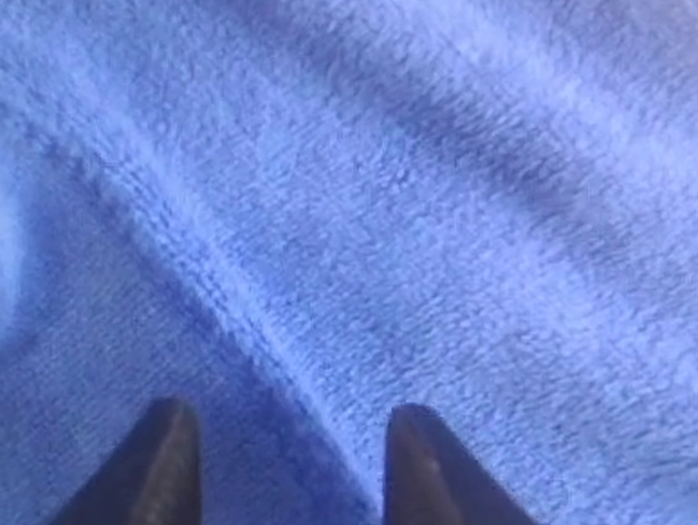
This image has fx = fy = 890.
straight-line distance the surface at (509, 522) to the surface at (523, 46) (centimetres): 8.1
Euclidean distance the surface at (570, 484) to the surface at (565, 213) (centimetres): 4.2
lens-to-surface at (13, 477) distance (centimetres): 13.6
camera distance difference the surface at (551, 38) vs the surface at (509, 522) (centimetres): 5.5
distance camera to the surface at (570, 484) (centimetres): 14.1
